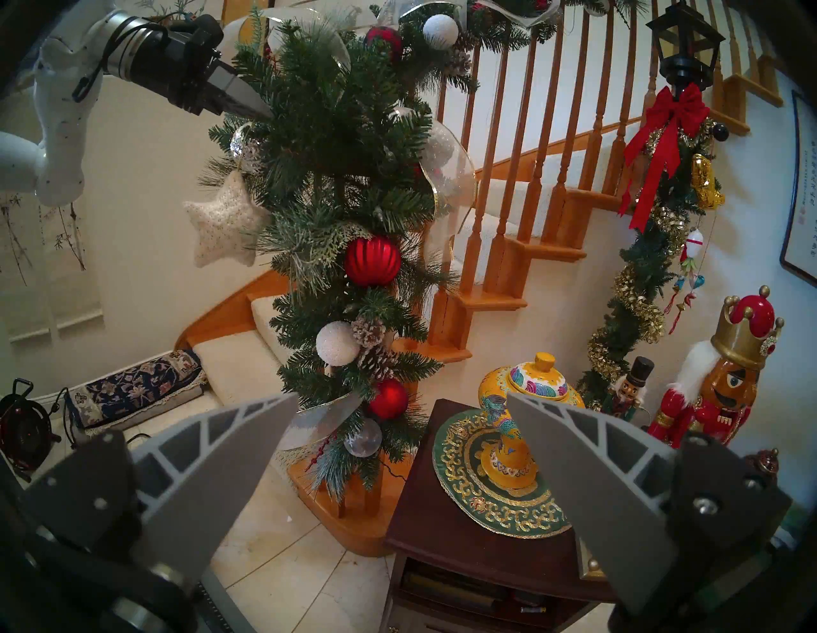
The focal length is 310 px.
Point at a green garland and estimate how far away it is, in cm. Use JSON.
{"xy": [345, 185], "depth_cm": 41.6}
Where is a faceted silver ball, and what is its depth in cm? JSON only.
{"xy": [244, 147], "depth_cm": 40.5}
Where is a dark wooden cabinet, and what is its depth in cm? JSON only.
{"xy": [442, 525], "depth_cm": 38.9}
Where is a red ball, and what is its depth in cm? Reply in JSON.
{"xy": [373, 261], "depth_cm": 39.5}
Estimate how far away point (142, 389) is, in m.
1.288
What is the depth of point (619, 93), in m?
0.841
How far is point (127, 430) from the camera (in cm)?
118.8
